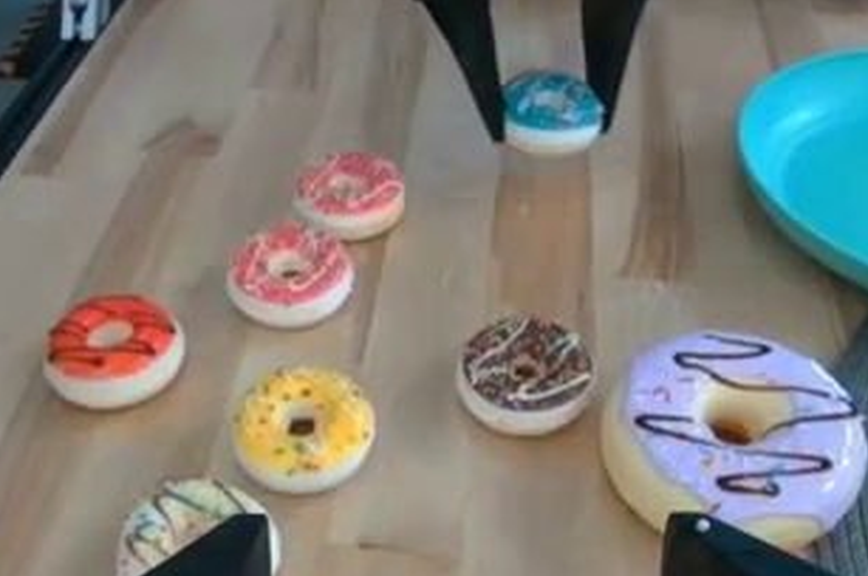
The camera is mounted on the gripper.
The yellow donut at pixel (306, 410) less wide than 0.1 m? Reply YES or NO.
YES
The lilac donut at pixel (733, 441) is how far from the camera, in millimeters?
Close to 308 mm.
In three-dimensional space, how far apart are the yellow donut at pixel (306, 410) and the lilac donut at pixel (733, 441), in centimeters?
Somewhere around 14.3 cm.
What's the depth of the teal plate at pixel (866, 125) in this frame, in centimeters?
About 44.4 cm from the camera.
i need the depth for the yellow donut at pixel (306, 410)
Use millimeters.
Around 314 mm.
